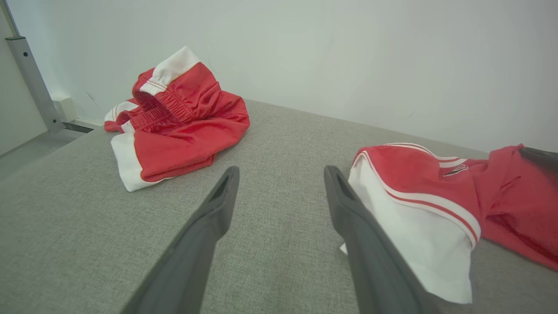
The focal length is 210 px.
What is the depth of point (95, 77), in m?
0.686
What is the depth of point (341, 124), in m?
0.423
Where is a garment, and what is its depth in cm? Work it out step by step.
Position in the image: (183, 120)
Endpoints: (116, 156), (222, 90)
Span in the image = √((222 − 116)² + (156 − 90)²) = 125 px
True span ≈ 14.9 cm
Depth = focal length × true span ÷ span in the image = 210 × 14.9 ÷ 125 = 25.0 cm
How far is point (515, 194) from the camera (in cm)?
20.8
